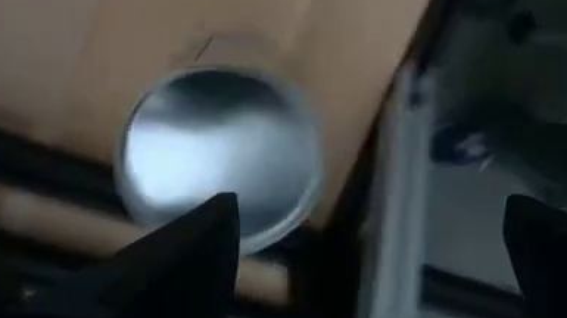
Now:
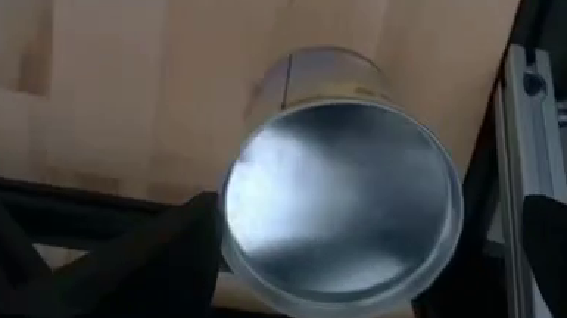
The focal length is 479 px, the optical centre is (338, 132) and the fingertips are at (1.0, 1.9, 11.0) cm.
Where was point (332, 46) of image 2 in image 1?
[252, 33]
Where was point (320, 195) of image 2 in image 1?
[208, 153]
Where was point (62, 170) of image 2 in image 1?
out of view
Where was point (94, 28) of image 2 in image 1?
out of view
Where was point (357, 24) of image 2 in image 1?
[276, 19]
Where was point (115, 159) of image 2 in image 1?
[32, 102]
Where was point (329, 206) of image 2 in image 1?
[215, 164]
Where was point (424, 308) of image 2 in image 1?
[295, 280]
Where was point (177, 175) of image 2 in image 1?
[92, 127]
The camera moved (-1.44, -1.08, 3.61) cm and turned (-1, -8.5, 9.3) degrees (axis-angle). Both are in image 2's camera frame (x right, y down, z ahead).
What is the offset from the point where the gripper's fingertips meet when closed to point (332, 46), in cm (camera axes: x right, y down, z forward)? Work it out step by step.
In image 1: (252, 33)
Lens distortion: small
Corrected for the turn = (252, 33) rotated by (1, 8.5, -9.3) degrees = (308, 35)
Disparity in x = 308 - 332 = -24 px
Pixels from centre = 308 - 338 = -30 px
Depth = (focal length * move right - pixels from centre * move ahead) / disparity = (479 * (-1.44) - (-30) * 3.61) / (-24) = (-689.76 - (-108.3)) / (-24) = -581.46 / (-24) = 24.2 cm
Right of the camera = (x - centre x) * depth / focal length = (332 - 338) * 24.2 / 479 = -0.3 cm
Down from the camera = (y - centre y) * depth / focal length = (46 - 132) * 24.2 / 479 = -4.3 cm
From the fingertips = (right, down, depth) - fingertips = (-0.3, -4.3, 24.2) - (1.0, 1.9, 11.0) = (-1.3, -6.2, 13.2) cm
Between the fingers? no
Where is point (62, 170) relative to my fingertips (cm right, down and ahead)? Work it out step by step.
In image 1: out of view, so can't triangulate
Depth by eye ~ 23.8 cm
Right of the camera ~ -13.9 cm
Down from the camera ~ 1.9 cm
From the fingertips = (right, down, depth) - fingertips = (-13.9, 1.9, 23.8) - (1.0, 1.9, 11.0) = (-14.9, 0.0, 12.8) cm
Between the fingers? no
